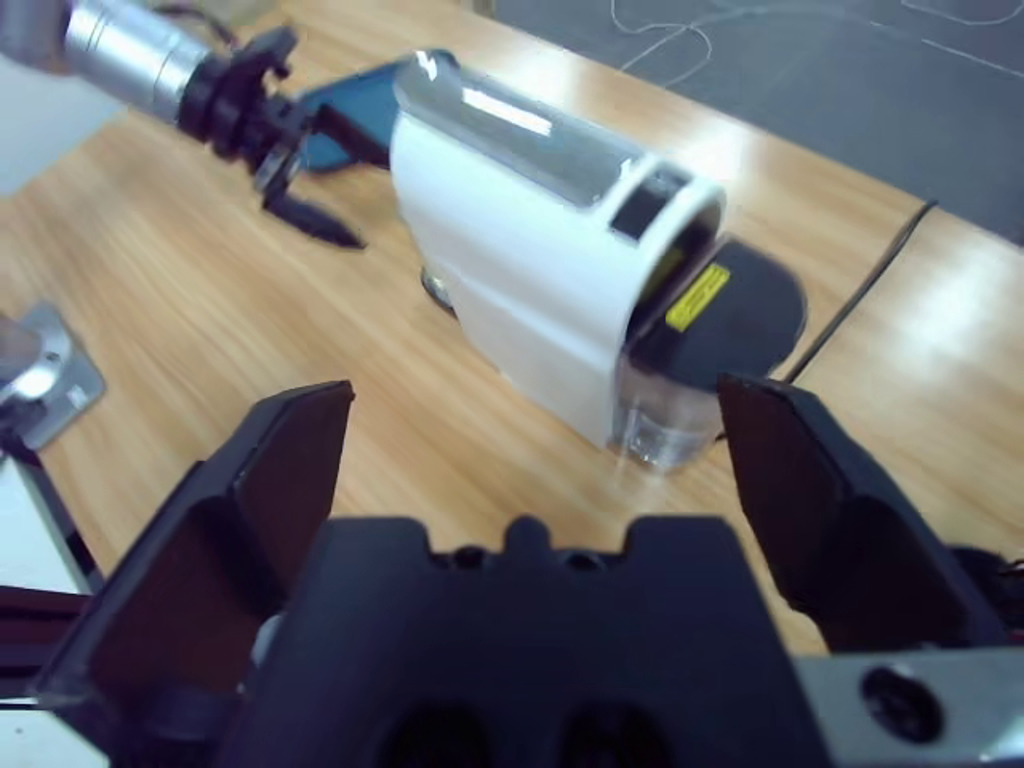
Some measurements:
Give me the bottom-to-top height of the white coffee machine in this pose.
22.5 cm

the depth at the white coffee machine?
25.3 cm

